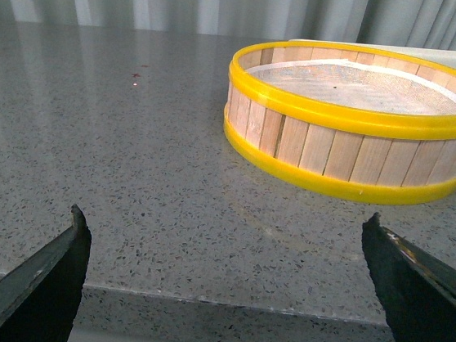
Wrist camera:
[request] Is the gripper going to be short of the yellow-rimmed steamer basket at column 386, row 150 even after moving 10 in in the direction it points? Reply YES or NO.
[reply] NO.
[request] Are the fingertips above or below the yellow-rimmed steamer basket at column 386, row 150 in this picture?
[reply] In the picture, the fingertips are below the yellow-rimmed steamer basket at column 386, row 150.
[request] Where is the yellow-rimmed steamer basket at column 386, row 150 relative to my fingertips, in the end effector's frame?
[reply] Move the gripper 11.7 cm right, 2.9 cm down and 11.0 cm forward.
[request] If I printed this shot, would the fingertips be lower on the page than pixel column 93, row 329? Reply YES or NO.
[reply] NO.
